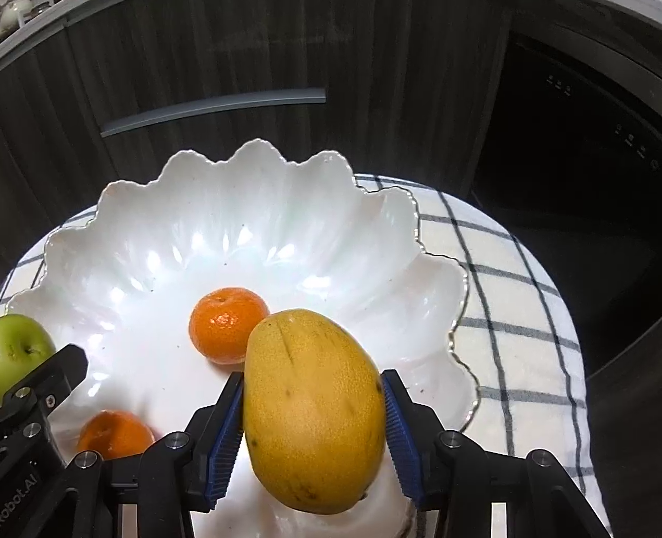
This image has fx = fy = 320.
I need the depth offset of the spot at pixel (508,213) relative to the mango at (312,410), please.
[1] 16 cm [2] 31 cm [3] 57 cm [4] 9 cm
[3]
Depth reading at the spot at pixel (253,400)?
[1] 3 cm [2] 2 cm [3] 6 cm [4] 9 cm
[4]
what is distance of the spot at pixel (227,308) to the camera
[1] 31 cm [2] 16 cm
[2]
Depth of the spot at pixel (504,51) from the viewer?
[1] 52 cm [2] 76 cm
[1]
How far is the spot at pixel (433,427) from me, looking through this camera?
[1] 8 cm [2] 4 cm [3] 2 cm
[1]
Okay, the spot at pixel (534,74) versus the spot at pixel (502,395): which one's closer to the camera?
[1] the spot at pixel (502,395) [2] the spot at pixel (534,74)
[1]
